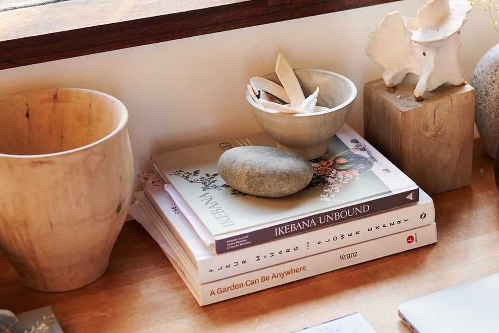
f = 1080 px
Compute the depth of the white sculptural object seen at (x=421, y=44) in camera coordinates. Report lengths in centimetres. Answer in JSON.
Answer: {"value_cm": 132.5}
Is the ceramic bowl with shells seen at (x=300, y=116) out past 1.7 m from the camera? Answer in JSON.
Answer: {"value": false}
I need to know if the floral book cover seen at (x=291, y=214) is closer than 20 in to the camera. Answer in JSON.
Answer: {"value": false}
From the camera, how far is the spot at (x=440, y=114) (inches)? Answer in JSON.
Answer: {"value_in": 53.1}
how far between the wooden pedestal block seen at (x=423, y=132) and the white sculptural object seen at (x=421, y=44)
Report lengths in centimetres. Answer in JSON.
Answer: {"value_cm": 10.9}
